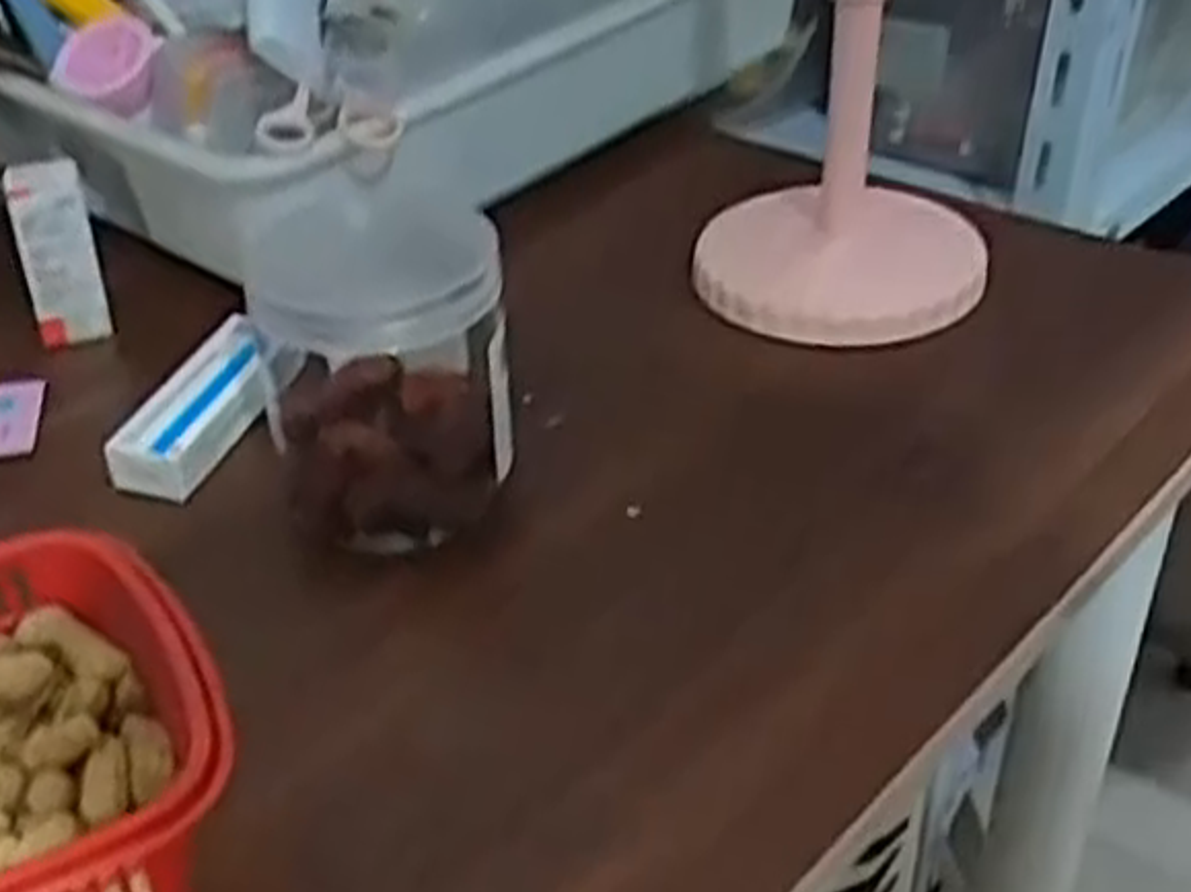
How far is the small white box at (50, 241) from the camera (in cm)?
61.6
